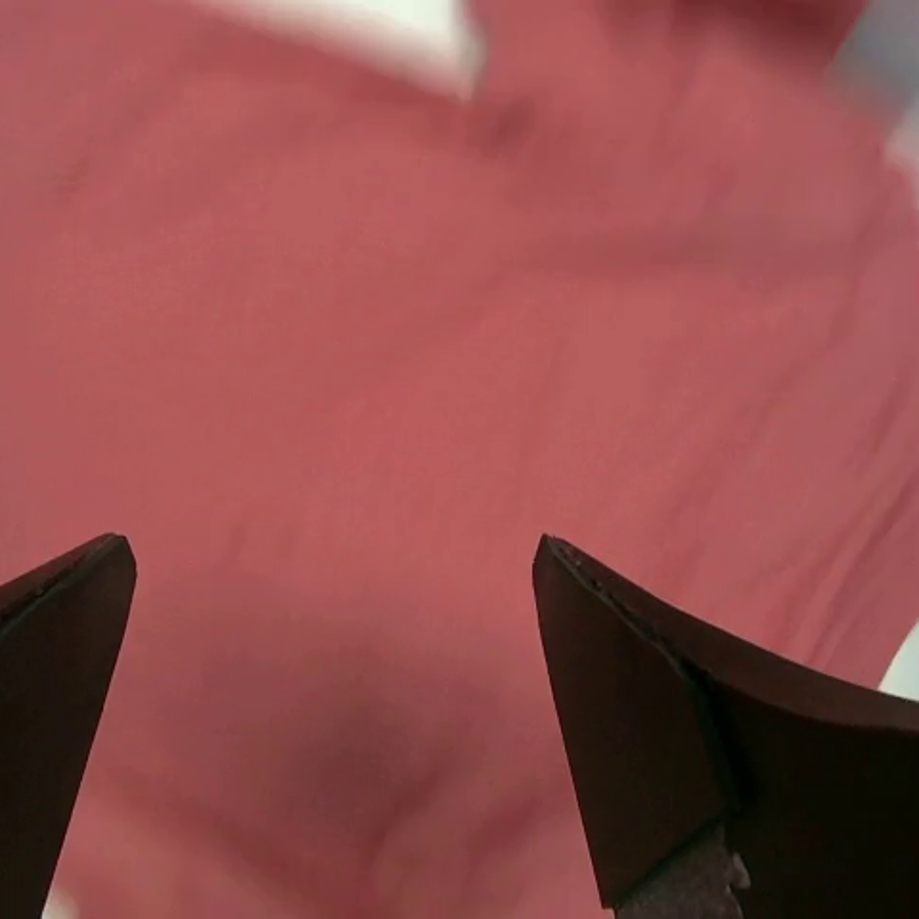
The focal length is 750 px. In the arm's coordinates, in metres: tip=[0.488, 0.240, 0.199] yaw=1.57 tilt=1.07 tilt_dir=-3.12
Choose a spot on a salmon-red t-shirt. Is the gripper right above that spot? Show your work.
Salmon-red t-shirt: pixel (144, 268)
Going straight down, the gripper lands at: (363, 585)
Offset right in the picture ≈ -0.105 m
Offset up in the picture ≈ 0.147 m
Picture right, in the arm's axes = (cos(yaw), sin(yaw)) = (cos(1.57), sin(1.57)) = (0.001, 1.000)
Picture up, in the arm's axes = (-sin(yaw), cos(yaw)) = (-1.000, 0.001)
Move = offset right × picture right + offset up × picture up = -0.105 × (0.001, 1.000) + 0.147 × (-1.000, 0.001) = (-0.147, -0.105) m
Goal = tip + move = (0.488, 0.240) + (-0.147, -0.105) = (0.341, 0.135) m
Length of the move = √((-0.147)² + (-0.105)²) = 0.181 m
Lined up (within 0.02 m)? 0.181 ≥ 0.02, so no
